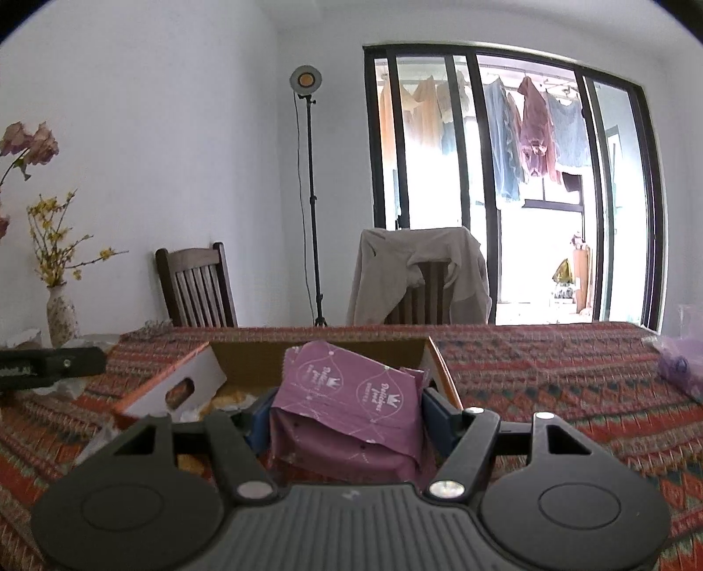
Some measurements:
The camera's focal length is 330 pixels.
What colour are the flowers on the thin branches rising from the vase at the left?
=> Yellow
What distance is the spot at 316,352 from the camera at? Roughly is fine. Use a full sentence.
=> Seen from the camera, the spot at 316,352 lies at a depth of 13 cm.
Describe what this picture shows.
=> A black gripper holds a purple packet in front of an open box on a patterned tablecloth, with chairs, a lamp on a stand and laundry hanging beyond a sliding glass door.
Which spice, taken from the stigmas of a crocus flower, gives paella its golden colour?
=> Saffron
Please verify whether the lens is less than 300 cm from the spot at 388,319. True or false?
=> true
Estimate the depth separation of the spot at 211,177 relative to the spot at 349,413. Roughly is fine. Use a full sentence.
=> From the camera, the spot at 211,177 is more distant than the spot at 349,413 by 109 cm.
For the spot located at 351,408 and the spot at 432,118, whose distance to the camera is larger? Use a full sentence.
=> Of the pair the spot located at 351,408 and the spot at 432,118, the one farther out is the spot at 432,118.
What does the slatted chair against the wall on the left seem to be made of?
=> Dark wood
